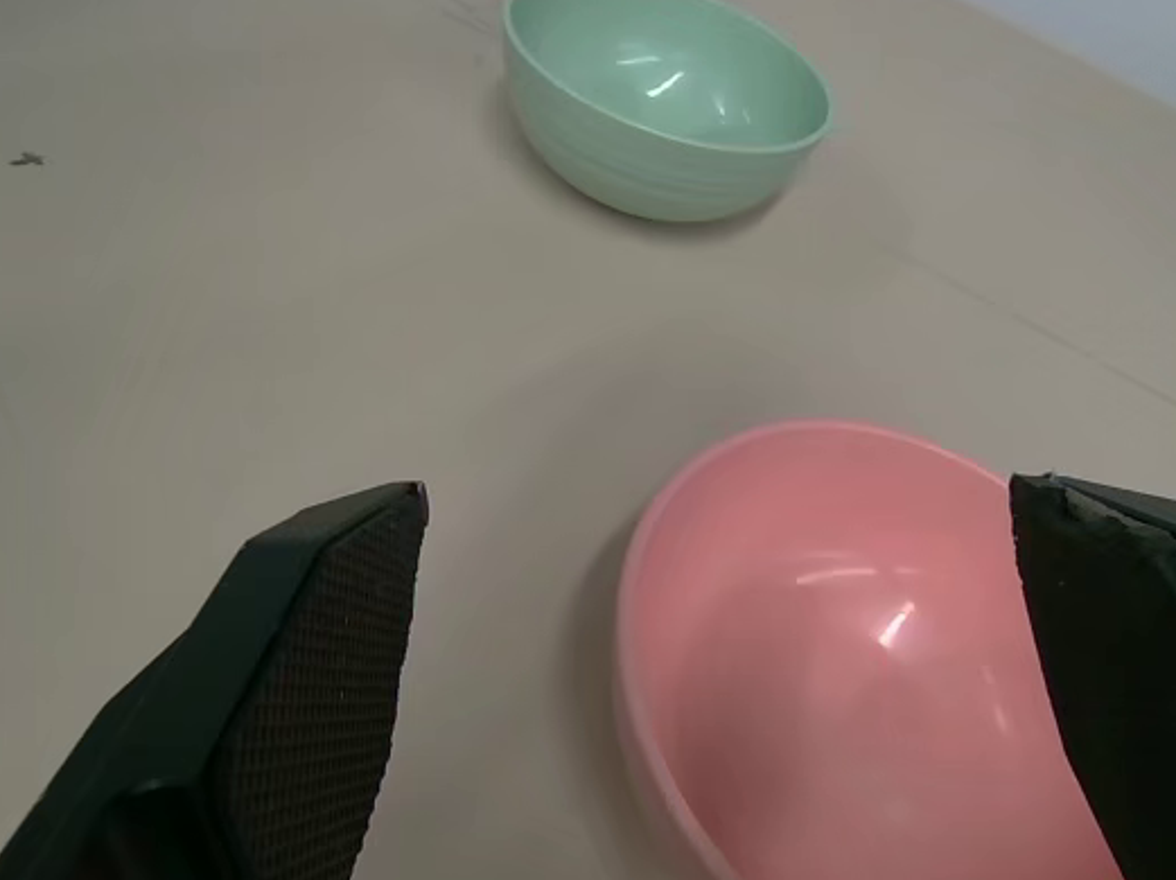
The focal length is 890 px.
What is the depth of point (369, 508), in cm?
8.7
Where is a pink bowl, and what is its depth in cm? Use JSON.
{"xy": [840, 727], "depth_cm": 21.5}
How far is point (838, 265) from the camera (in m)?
0.365
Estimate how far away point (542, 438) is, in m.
0.259
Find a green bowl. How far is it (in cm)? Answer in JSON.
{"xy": [664, 102], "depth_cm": 37.0}
